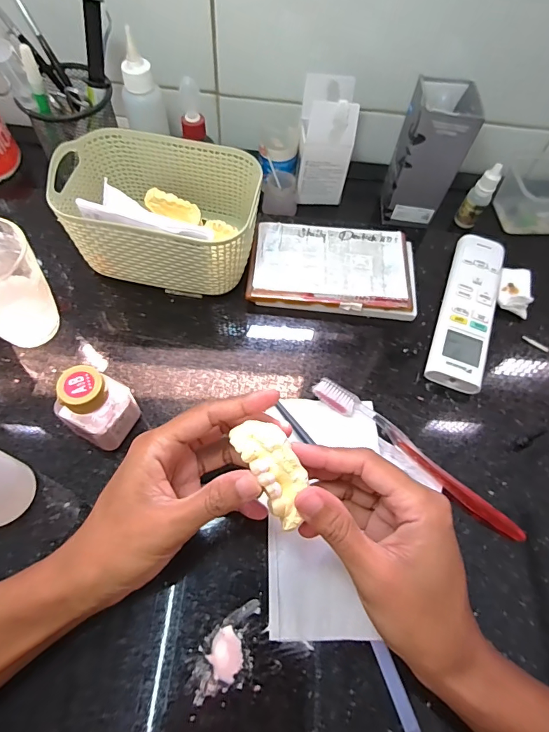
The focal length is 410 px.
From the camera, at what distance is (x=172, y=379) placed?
35.7cm

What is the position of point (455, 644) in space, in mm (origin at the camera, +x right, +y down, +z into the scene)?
(90, 138, 206)

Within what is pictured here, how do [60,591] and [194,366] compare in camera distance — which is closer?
[60,591]

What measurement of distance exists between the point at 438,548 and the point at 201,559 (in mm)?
164

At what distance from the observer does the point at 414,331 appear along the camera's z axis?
1.299 feet

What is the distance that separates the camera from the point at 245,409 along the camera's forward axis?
0.833 ft

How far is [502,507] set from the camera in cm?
32.2

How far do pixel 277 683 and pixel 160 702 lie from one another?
0.072 m

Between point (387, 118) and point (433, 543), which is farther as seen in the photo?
point (387, 118)

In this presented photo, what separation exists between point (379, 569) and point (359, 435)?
0.137 m

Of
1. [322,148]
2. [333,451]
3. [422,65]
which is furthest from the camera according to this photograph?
[422,65]

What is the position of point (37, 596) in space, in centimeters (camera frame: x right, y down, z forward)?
(-12.5, 12.2, 21.9)

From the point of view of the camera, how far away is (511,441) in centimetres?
34.9

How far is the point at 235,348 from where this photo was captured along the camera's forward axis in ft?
1.233

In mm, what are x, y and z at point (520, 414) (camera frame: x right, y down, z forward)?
(216, 43, 364)

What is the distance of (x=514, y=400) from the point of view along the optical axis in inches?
14.55

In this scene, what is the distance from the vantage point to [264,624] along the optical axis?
277 mm

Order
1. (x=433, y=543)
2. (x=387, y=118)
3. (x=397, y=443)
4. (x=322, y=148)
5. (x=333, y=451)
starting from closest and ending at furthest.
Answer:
(x=433, y=543)
(x=333, y=451)
(x=397, y=443)
(x=322, y=148)
(x=387, y=118)

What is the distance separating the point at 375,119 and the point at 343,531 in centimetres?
48.0

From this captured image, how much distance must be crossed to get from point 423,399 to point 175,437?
0.221m

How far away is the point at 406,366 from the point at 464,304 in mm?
81

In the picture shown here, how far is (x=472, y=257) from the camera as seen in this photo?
0.414m
